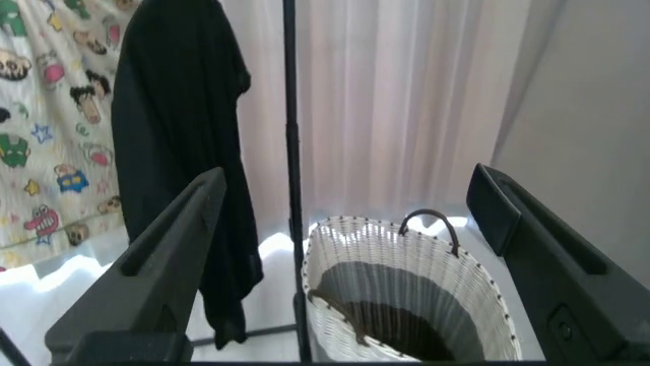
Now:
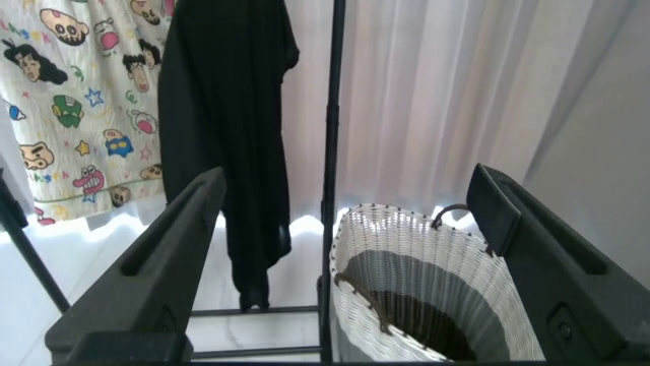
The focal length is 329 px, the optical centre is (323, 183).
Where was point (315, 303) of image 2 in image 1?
[292, 322]
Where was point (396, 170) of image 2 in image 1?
[362, 181]
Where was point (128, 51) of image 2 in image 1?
[75, 82]
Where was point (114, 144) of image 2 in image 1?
[67, 180]
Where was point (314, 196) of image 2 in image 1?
[281, 214]
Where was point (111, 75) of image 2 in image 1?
[58, 109]
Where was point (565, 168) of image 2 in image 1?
[517, 166]
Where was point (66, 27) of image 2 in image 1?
[5, 63]
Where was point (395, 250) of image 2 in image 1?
[367, 260]
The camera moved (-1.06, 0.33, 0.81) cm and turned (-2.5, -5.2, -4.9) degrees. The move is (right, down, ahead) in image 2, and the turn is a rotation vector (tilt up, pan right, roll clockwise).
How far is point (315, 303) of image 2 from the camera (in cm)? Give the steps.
In image 1: (292, 322)
Lens distortion: small
Without the rotation = (292, 322) rotated by (2.5, 5.2, 4.9) degrees = (311, 303)
Shift in x = 311 - 315 = -4 px, too small to triangulate
Depth ≈ 115.9 cm
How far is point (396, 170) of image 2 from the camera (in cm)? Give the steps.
In image 1: (362, 181)
Lens distortion: small
Without the rotation = (362, 181) rotated by (2.5, 5.2, 4.9) degrees = (393, 171)
Shift in x = 393 - 396 = -3 px, too small to triangulate
Depth ≈ 137.1 cm
